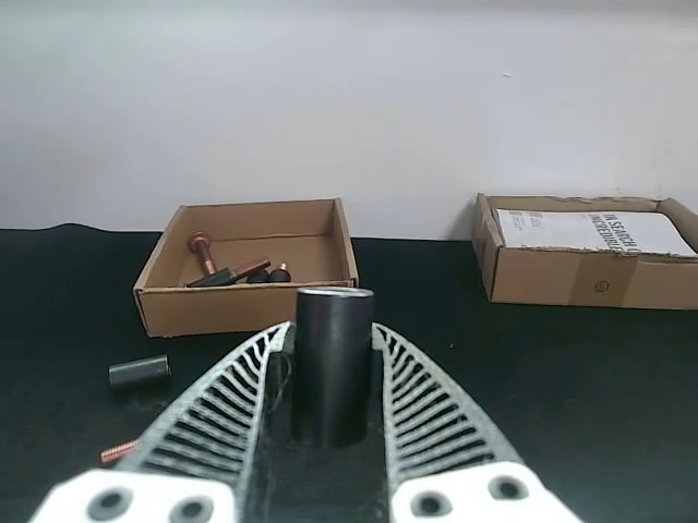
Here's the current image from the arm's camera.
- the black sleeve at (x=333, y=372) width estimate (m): 0.019
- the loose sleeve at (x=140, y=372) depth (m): 0.320
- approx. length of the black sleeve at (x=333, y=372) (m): 0.038
